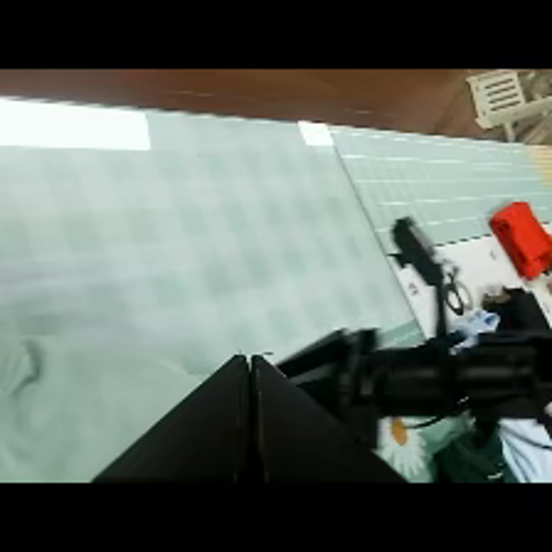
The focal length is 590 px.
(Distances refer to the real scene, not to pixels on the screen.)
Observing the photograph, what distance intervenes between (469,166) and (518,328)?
461mm

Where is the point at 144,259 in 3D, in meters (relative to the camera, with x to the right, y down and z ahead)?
(-0.121, -0.028, 0.635)

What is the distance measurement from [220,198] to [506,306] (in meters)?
0.706

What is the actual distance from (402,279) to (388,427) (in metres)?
0.283

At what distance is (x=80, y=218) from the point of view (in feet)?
1.972

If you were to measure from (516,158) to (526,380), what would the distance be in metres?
1.434

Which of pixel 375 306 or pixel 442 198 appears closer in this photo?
pixel 375 306

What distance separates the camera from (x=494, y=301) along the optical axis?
1.183 metres

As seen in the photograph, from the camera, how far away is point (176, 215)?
27.27 inches

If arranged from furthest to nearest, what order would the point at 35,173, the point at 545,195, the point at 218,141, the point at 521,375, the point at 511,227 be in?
the point at 545,195 > the point at 511,227 > the point at 218,141 > the point at 35,173 > the point at 521,375

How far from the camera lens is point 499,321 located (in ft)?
3.762

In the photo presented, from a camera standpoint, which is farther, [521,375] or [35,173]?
[35,173]

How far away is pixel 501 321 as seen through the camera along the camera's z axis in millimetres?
1159

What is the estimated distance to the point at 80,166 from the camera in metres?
0.627

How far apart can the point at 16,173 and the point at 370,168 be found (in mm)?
675

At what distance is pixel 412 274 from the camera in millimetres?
1021

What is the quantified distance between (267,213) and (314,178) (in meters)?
0.155

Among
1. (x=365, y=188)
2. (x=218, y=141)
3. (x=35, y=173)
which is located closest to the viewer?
(x=35, y=173)

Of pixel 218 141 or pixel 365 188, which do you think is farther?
pixel 365 188

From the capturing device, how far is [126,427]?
543 mm

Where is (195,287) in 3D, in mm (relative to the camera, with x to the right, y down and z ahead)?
(-69, 2, 669)

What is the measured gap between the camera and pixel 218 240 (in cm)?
72.5

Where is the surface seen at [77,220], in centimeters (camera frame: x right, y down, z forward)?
(-18.1, -6.6, 59.8)
